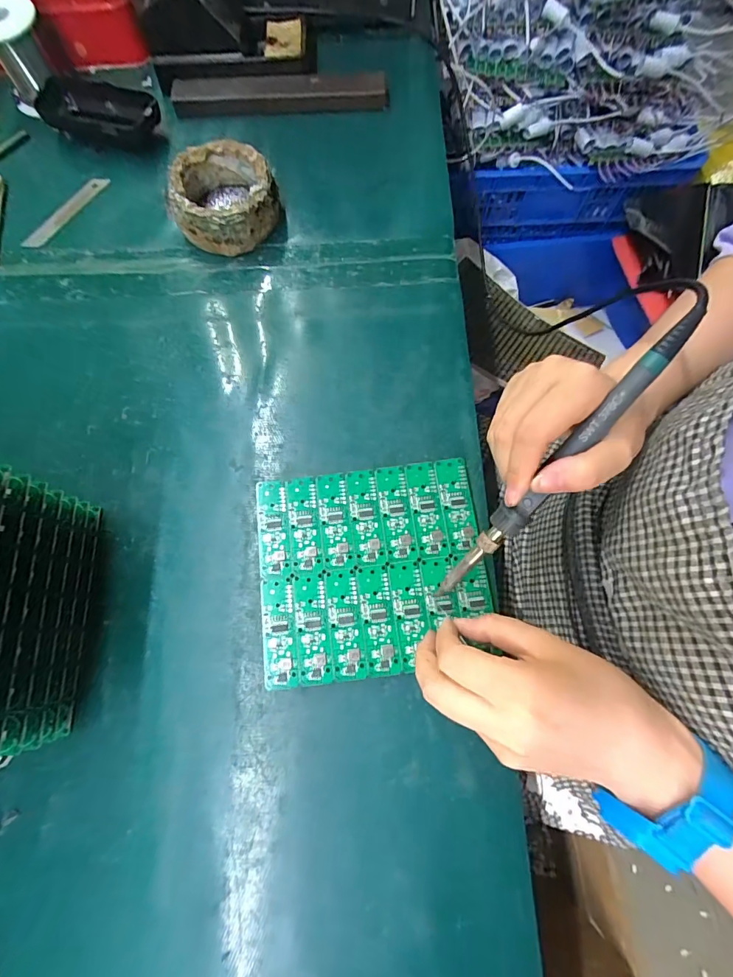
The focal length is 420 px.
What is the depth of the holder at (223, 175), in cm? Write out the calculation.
Edges: (223, 139), (224, 256)
Physical size: about 10.3 cm
Size in the image = sqrt((224 - 223)^2 + (256 - 139)^2) = 117 px
Depth = focal length * physical size / size in the image = 420 * 10.3 / 117 = 37.0 cm
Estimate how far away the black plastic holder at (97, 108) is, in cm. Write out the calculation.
Edges: (37, 95), (159, 125)
Physical size: about 12.0 cm
Size in the image = sqrt((159 - 37)^2 + (125 - 95)^2) = 126 px
Depth = focal length * physical size / size in the image = 420 * 12.0 / 126 = 40.0 cm
